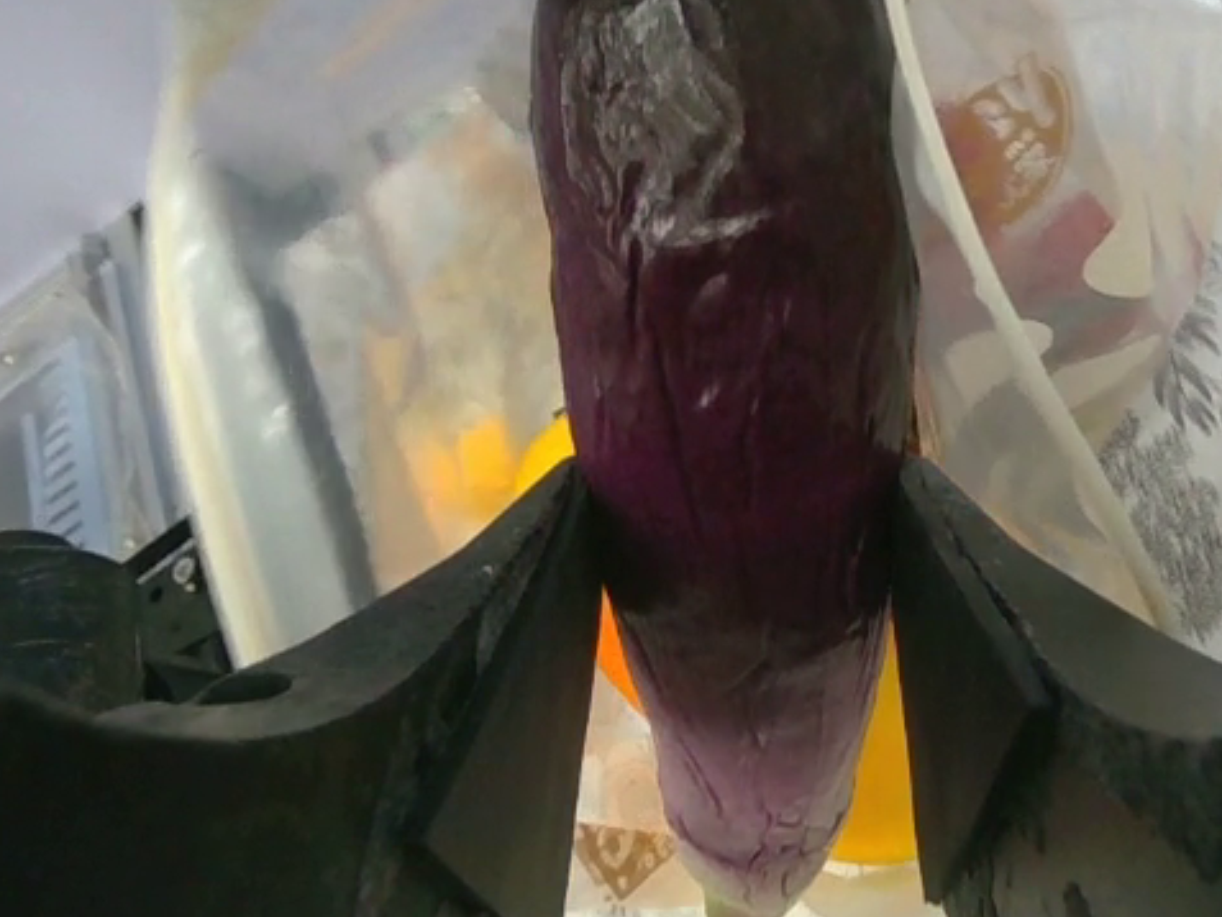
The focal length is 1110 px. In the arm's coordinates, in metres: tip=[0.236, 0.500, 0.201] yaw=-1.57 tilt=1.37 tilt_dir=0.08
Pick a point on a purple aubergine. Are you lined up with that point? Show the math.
Purple aubergine: pixel (736, 288)
Going straight down, the gripper lands at: (744, 481)
Error right in the image ≈ 0.015 m
Error up in the image ≈ 0.004 m
Image right, in the arm's axes = (cos(yaw), sin(yaw)) = (cos(-1.57), sin(-1.57)) = (0.001, -1.000)
Image up, in the arm's axes = (-sin(yaw), cos(yaw)) = (1.000, 0.001)
Move = error right × image right + error up × image up = 0.015 × (0.001, -1.000) + 0.004 × (1.000, 0.001) = (0.004, -0.015) m
Goal = tip + move = (0.236, 0.500) + (0.004, -0.015) = (0.240, 0.485) m
Length of the move = √(0.004² + (-0.015)²) = 0.016 m
Lined up (within 0.02 m)? 0.016 < 0.02, so yes
